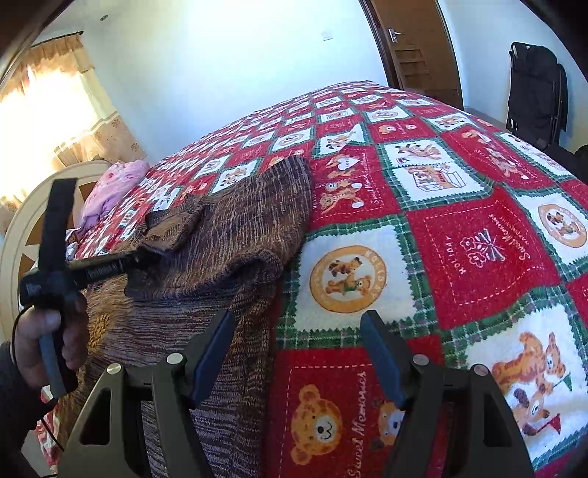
**Question:** Is it the spot at pixel (343, 185) or the spot at pixel (437, 95) that's closer to the camera?
**Answer:** spot at pixel (343, 185)

**Question:** Please identify which of the spot at pixel (405, 287) and the spot at pixel (218, 70) is nearest the camera.
**Answer:** spot at pixel (405, 287)

**Question:** What distance separates the spot at pixel (149, 332) from the camera, in cm? Just the number.
**Answer:** 17

**Question:** Which is further into the scene, the spot at pixel (472, 196) or the spot at pixel (292, 366)?
**Answer:** spot at pixel (472, 196)

**Question:** If I drew a straight line from the spot at pixel (405, 287) to the spot at pixel (218, 70), how long would it be, in cm? Just the number.
**Answer:** 239

